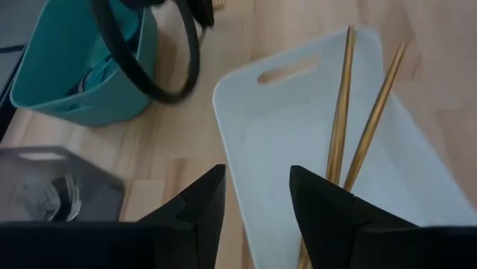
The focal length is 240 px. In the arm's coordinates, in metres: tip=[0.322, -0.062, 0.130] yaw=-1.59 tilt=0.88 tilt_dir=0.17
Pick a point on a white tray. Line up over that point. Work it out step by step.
White tray: at (273, 115)
Going straight down, the gripper lands at: (283, 225)
Error right in the picture ≈ 0.000 m
Error up in the picture ≈ 0.114 m
Picture right, in the arm's axes = (cos(yaw), sin(yaw)) = (cos(-1.59), sin(-1.59)) = (-0.019, -1.000)
Picture up, in the arm's axes = (-sin(yaw), cos(yaw)) = (1.000, -0.019)
Move = error right × picture right + error up × picture up = 0.000 × (-0.019, -1.000) + 0.114 × (1.000, -0.019) = (0.114, -0.002) m
Target = tip + move = (0.322, -0.062) + (0.114, -0.002) = (0.436, -0.064) m
Distance to move = √(0.114² + (-0.002)²) = 0.114 m
Lined up before moving (within 0.02 m)? 0.114 ≥ 0.02, so no
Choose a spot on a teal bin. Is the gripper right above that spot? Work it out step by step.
Teal bin: at (67, 48)
Going straight down, the gripper lands at: (283, 225)
Error right in the picture ≈ -0.283 m
Error up in the picture ≈ 0.243 m
Picture right, in the arm's axes = (cos(yaw), sin(yaw)) = (cos(-1.59), sin(-1.59)) = (-0.019, -1.000)
Picture up, in the arm's axes = (-sin(yaw), cos(yaw)) = (1.000, -0.019)
Move = error right × picture right + error up × picture up = -0.283 × (-0.019, -1.000) + 0.243 × (1.000, -0.019) = (0.248, 0.278) m
Target = tip + move = (0.322, -0.062) + (0.248, 0.278) = (0.570, 0.216) m
Distance to move = √(0.248² + 0.278²) = 0.373 m
Lined up (within 0.02 m)? 0.373 ≥ 0.02, so no
